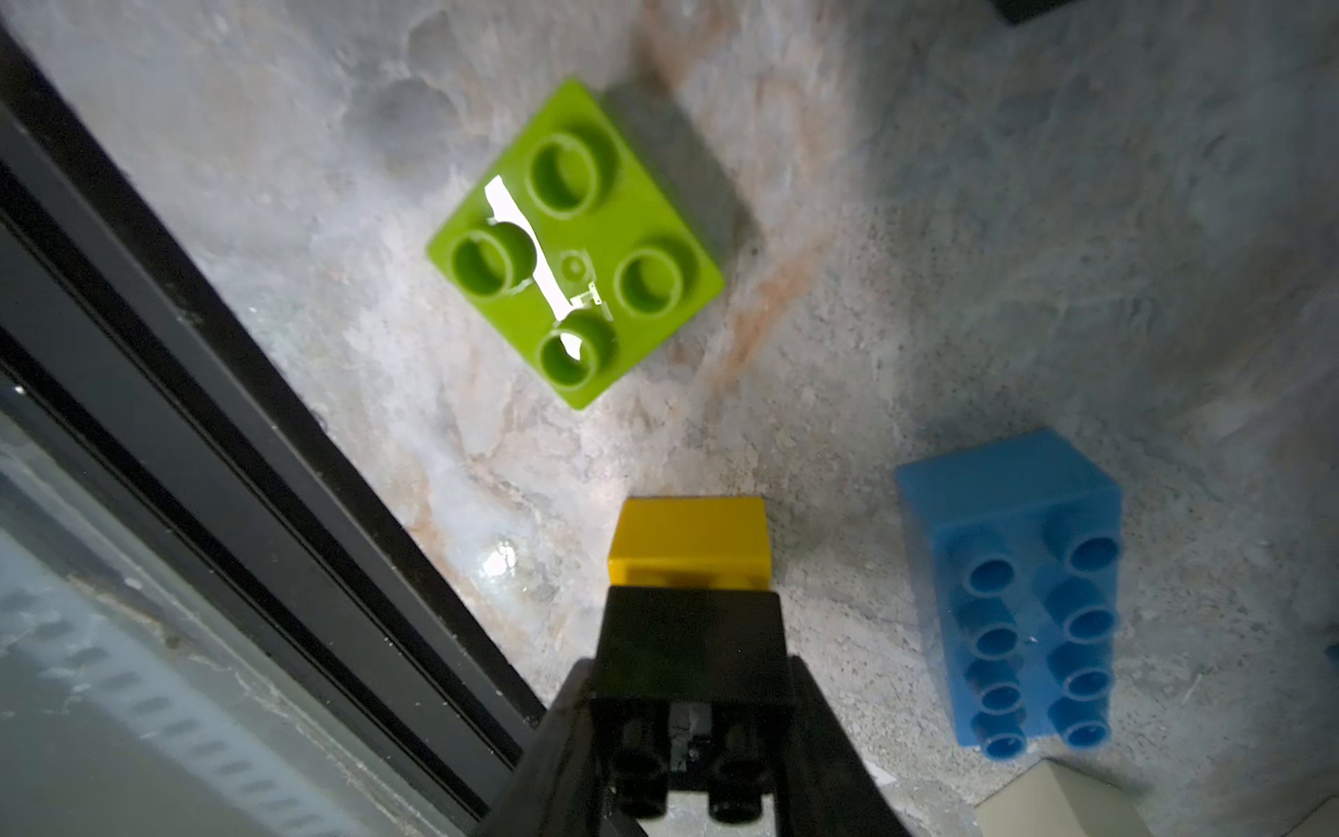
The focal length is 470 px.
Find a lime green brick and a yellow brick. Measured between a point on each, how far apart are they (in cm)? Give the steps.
Lime green brick: at (575, 244), depth ≈ 6.4 cm
Yellow brick: at (687, 540), depth ≈ 9.4 cm
Offset in the image plane ≈ 4.7 cm
Depth offset = 9.4 − 6.4 = 3.0 cm
Distance = √(offset in the image plane² + depth offset²) = √(4.7² + 3.0²) = 5.6 cm
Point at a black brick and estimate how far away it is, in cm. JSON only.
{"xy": [690, 638], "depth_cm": 7.8}
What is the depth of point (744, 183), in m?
0.076
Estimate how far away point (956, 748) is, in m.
0.145
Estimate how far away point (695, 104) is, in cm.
7.1
